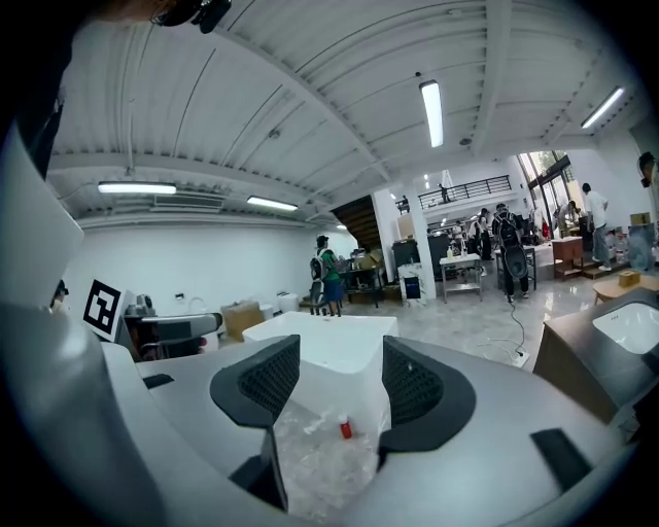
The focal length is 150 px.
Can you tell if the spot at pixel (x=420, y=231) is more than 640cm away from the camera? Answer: nope
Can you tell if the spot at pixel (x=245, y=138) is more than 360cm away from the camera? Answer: nope
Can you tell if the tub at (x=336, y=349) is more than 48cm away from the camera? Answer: yep
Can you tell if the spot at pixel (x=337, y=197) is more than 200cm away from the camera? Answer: yep
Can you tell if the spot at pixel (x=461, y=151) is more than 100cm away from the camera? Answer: yep
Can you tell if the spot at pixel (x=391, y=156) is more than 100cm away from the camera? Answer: yep
